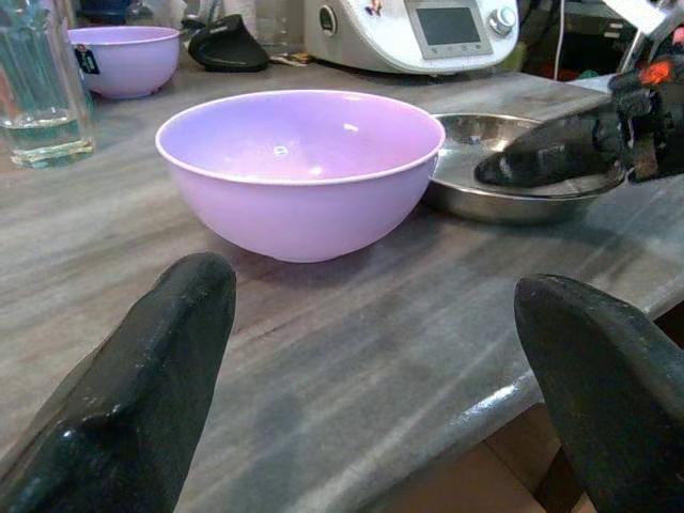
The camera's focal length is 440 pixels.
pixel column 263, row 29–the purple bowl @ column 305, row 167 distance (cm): 52.8
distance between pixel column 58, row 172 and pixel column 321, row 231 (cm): 25.8
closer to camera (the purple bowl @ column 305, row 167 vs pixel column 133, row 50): purple bowl @ column 305, row 167
